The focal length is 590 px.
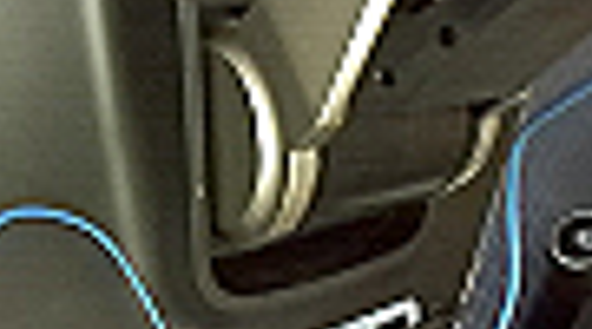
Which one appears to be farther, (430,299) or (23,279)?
(430,299)

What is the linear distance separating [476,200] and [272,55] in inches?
12.29

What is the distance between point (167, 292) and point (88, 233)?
60 mm

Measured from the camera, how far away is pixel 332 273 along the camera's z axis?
40.3 cm

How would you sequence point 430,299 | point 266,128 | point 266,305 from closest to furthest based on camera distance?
point 266,128
point 266,305
point 430,299

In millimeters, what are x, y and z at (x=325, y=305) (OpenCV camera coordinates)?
(22, 104, 429)

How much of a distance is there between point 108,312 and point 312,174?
0.470 feet

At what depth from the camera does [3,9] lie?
293mm

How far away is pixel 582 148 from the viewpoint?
1.340 meters

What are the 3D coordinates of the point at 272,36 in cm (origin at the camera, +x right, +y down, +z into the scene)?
(-1.1, -6.0, 28.5)

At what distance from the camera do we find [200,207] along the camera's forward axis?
327mm

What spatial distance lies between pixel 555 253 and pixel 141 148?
3.923ft

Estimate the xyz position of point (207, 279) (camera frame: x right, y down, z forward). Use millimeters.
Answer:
(-52, 67, 336)

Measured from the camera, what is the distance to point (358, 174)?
0.323m

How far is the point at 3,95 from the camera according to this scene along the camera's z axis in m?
0.291

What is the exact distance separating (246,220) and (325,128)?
0.072 m

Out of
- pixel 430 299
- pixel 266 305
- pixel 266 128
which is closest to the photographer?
pixel 266 128

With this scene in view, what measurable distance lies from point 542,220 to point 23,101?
1.194 m

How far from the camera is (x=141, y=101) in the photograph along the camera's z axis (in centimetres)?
32.3

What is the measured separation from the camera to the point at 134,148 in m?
0.327

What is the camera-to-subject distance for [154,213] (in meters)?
0.334

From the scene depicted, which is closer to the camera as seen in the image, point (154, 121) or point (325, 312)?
point (154, 121)
